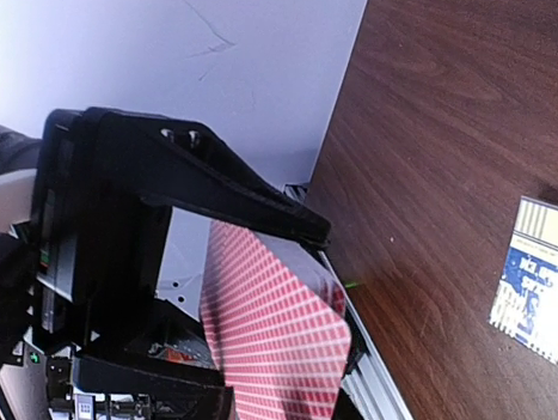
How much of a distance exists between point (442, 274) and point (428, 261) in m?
0.022

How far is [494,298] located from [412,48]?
9.87 inches

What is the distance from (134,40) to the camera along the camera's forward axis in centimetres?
47.1

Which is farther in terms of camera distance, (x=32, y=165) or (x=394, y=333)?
(x=394, y=333)

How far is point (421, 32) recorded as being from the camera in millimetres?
360

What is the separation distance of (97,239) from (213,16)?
16.83 inches

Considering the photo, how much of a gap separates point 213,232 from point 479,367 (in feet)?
0.787

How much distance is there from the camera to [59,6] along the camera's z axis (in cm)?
41.7

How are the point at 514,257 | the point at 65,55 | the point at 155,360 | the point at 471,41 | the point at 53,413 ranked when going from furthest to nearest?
the point at 53,413 → the point at 65,55 → the point at 471,41 → the point at 514,257 → the point at 155,360

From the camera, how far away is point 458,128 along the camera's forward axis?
0.316 m

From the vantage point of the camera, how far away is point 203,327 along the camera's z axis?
0.582 ft

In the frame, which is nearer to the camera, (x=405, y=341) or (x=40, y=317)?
(x=40, y=317)

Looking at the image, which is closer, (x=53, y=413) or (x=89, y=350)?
(x=89, y=350)

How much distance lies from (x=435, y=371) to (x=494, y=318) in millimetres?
99

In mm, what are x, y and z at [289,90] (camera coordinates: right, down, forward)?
(16, -169, 559)

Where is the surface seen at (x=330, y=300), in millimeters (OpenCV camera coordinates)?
(12, 22, 96)

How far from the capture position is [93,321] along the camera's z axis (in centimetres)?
15.5

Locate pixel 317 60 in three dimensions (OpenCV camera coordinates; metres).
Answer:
(0.054, -0.208, 0.538)

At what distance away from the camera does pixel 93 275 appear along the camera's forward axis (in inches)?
5.50

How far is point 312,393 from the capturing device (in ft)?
0.274

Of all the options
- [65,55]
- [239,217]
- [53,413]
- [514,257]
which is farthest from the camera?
[53,413]

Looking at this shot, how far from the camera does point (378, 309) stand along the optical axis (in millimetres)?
409

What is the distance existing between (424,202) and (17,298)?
1.087 ft
